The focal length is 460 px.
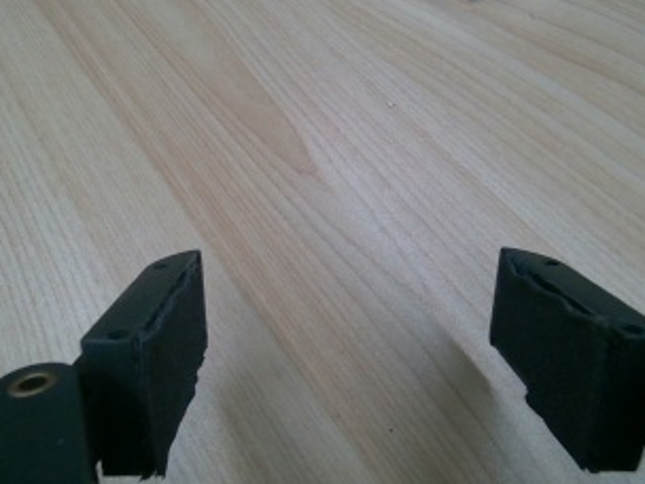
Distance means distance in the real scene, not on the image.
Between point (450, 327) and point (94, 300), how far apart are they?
0.095 meters

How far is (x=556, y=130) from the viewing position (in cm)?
14.9

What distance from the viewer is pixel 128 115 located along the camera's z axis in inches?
6.22

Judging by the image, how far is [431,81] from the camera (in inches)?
6.37

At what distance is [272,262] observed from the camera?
0.418ft

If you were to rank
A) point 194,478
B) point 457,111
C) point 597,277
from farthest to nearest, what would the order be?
point 457,111
point 597,277
point 194,478

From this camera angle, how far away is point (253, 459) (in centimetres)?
10.2

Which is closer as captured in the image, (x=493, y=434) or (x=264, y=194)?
(x=493, y=434)

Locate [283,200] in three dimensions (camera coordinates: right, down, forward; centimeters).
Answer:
(-1.2, -1.2, 13.8)

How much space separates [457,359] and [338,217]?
5.0cm

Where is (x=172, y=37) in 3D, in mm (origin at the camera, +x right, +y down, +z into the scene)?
(-59, -80, 179)

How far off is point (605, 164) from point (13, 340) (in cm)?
17.5

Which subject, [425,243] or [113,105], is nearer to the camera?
[425,243]

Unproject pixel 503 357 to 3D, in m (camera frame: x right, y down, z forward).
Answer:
(0.043, 0.027, 0.109)

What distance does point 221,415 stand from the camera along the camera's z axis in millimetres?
107

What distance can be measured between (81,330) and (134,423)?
66 mm

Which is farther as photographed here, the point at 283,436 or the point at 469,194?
the point at 469,194

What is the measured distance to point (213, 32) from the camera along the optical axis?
0.180 metres

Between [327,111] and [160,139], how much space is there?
0.057 m

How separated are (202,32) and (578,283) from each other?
0.533 feet

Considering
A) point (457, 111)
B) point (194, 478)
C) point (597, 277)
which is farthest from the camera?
point (457, 111)

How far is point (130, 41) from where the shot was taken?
179 millimetres

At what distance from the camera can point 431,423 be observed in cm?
10.5
